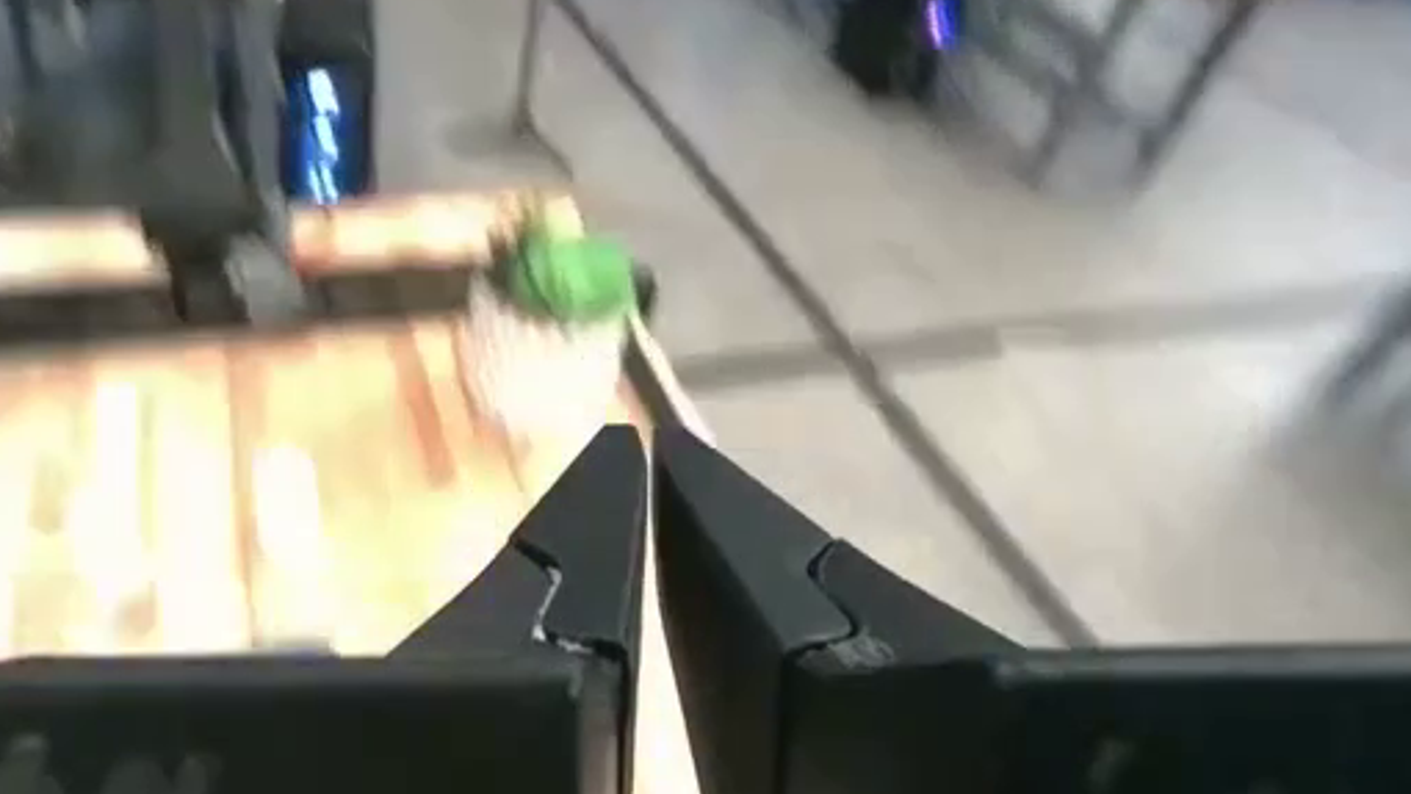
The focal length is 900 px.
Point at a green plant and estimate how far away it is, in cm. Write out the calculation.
Location: (563, 275)
Opposite edges: (500, 257), (635, 297)
Size in pixels = √((635 − 500)² + (297 − 257)²) = 141 px
Actual size ≈ 11.1 cm
Distance = focal length × actual size ÷ size in pixels = 900 × 11.1 ÷ 141 = 70.9 cm
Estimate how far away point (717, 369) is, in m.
2.251
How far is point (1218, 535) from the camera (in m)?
2.109
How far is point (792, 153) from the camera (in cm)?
324.3
